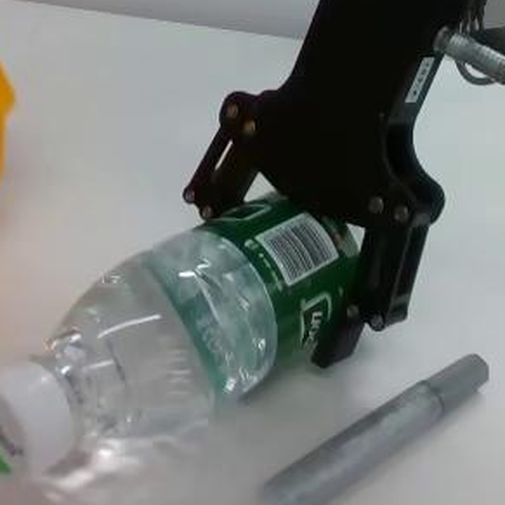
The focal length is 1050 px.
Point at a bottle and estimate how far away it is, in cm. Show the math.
Pixel: (188, 323)
Edge pixels: (116, 269), (213, 415)
Size in pixels = sqrt((213 - 116)^2 + (415 - 269)^2) = 175 px
Physical size ≈ 5.3 cm
Distance from the camera = focal length * physical size / size in pixels = 1050 * 5.3 / 175 = 31.8 cm
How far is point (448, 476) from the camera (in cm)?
36.0
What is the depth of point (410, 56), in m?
0.34
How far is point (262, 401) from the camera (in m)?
0.38
